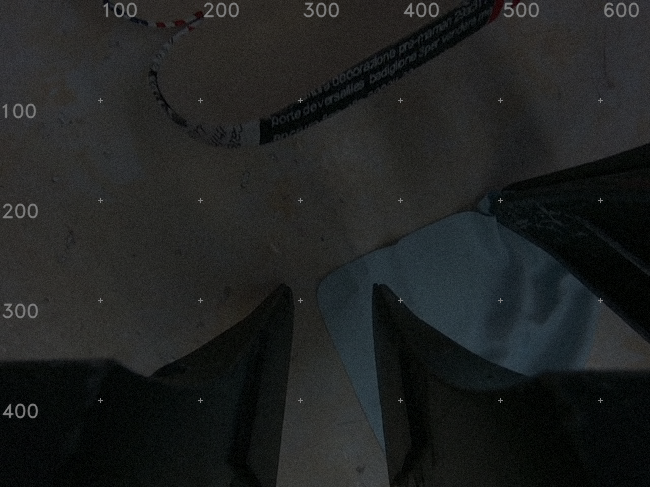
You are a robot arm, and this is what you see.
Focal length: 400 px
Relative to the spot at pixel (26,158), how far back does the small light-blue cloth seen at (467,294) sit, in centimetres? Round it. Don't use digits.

six centimetres

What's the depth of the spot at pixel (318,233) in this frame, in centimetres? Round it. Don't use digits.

fifteen centimetres

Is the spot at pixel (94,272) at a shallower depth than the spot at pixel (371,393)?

yep

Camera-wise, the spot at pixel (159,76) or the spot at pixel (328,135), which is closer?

the spot at pixel (159,76)

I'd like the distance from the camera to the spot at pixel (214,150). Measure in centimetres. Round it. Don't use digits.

fourteen centimetres

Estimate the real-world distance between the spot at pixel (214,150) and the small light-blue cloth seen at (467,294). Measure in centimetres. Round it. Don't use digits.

twelve centimetres

